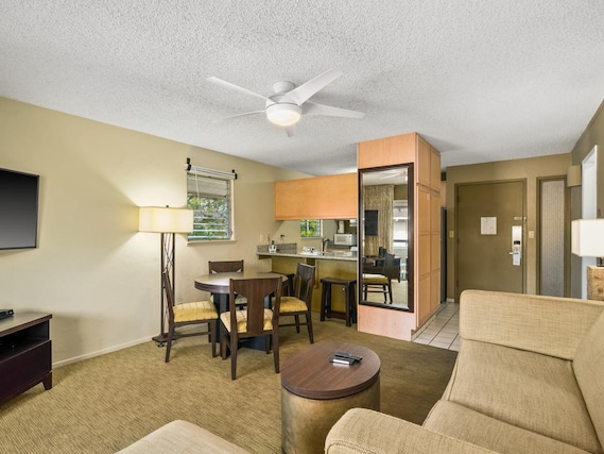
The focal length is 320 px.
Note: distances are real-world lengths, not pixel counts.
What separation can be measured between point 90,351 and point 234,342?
65.6 inches

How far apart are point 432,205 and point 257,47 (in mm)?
3222

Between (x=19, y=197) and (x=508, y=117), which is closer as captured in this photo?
(x=19, y=197)

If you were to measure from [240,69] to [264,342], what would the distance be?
2606 mm

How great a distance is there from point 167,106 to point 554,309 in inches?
135

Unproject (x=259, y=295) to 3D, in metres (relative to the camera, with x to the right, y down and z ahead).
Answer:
(-0.39, 0.62, 2.93)

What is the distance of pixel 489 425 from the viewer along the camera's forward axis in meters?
1.31

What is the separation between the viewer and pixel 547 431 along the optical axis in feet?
4.30

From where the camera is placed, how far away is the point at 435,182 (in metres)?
4.50

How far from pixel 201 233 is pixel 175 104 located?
6.57ft

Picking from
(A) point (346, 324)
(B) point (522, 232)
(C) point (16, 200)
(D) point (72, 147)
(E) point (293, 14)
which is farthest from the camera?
(B) point (522, 232)

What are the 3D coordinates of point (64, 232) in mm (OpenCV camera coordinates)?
(-2312, 52, 3093)

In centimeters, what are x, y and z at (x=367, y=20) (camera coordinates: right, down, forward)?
(36, -114, 178)

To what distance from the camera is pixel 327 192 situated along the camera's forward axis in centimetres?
500

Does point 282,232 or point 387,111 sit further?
point 282,232

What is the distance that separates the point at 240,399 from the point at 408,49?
272 centimetres

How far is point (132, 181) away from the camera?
367 centimetres

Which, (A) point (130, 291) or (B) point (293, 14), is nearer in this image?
(B) point (293, 14)

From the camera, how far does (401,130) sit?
3674 millimetres

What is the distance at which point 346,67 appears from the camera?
89.9 inches

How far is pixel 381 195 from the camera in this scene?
13.1ft

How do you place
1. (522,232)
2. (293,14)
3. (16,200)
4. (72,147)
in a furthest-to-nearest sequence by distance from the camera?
(522,232)
(72,147)
(16,200)
(293,14)

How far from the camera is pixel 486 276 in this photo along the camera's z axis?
18.2 feet
